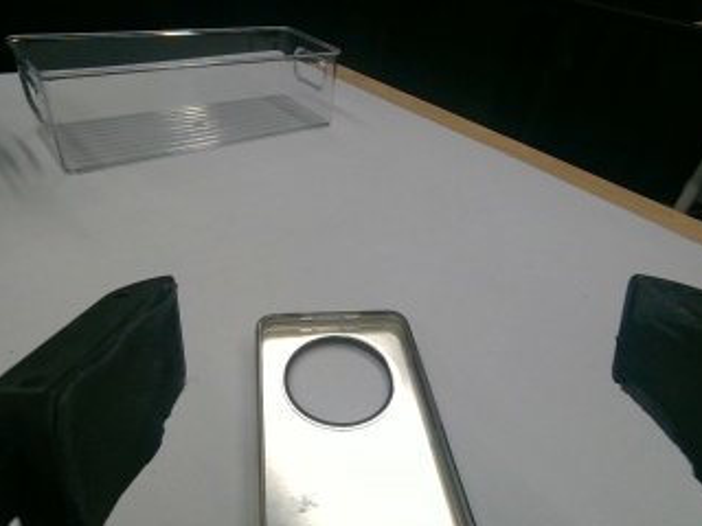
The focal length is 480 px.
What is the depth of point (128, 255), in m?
0.289
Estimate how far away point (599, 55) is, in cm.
147.3
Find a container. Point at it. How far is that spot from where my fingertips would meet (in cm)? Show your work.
Where the fingertips would meet: at (391, 299), depth ≈ 11.2 cm
Container: at (141, 95), depth ≈ 36.1 cm
Forward = object depth - fingertip depth = 36.1 - 11.2 = 24.9 cm
Right of the fingertips ≈ -17.1 cm
Down from the fingertips ≈ -13.7 cm
Distance = √(forward² + right² + down²) = √(24.9² + (-17.1)² + (-13.7)²) = 33.2 cm
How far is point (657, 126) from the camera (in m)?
1.525
